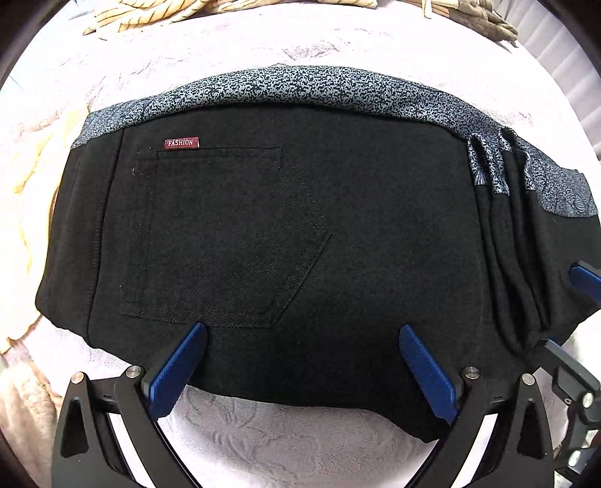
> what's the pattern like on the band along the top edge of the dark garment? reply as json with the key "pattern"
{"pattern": "small, dense light and dark speckles"}
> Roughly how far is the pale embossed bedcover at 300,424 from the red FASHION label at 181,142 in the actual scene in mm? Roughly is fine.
The red FASHION label at 181,142 lies at a distance from the pale embossed bedcover at 300,424 of about 175 millimetres.
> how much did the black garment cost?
i can't tell its price from the photo.
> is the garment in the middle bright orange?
no, it's black
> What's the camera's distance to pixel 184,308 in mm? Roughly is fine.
From where the picture was taken, pixel 184,308 is about 103 millimetres away.
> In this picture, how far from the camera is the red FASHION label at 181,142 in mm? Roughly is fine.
The depth at the red FASHION label at 181,142 is 117 millimetres.
